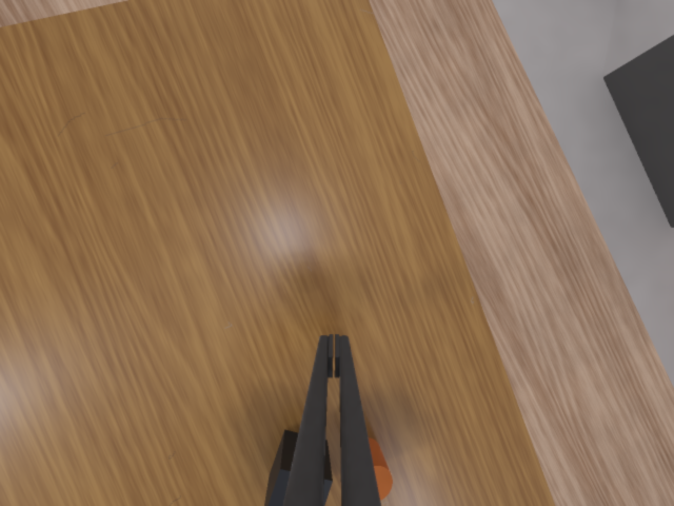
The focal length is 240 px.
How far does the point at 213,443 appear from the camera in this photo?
143 mm

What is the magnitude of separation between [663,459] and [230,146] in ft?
1.307

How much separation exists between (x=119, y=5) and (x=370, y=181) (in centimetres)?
18.1

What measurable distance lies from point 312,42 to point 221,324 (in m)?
0.189

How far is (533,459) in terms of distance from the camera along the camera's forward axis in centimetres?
17.3

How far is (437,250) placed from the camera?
166 mm

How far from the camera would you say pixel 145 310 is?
140 millimetres

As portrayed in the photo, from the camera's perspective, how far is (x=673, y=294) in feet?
3.553

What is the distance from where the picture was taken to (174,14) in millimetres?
145

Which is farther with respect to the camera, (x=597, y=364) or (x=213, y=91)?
(x=597, y=364)

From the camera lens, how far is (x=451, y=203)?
0.551ft

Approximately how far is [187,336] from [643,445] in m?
0.345

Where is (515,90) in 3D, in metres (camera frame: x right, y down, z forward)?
(0.132, -0.120, 0.177)

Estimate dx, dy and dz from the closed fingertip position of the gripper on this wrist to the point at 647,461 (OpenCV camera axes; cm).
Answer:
(24.3, 11.3, 5.8)

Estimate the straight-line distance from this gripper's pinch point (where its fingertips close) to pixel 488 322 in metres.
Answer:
0.117

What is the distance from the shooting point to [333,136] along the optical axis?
157 mm

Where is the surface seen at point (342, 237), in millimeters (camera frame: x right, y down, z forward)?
(4, -10, 157)

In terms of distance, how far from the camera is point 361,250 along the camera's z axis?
0.158 meters

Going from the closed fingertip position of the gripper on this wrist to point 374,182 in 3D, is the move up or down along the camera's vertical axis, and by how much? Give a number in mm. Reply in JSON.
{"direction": "up", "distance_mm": 96}

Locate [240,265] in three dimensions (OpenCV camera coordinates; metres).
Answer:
(-0.059, 0.007, 0.148)

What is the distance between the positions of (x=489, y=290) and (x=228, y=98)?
21.6cm

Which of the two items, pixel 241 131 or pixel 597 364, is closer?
pixel 241 131

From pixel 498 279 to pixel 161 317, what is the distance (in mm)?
222

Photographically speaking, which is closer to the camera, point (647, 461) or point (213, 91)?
point (213, 91)

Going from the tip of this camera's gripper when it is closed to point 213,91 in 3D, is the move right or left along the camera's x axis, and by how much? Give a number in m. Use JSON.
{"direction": "left", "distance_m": 0.075}
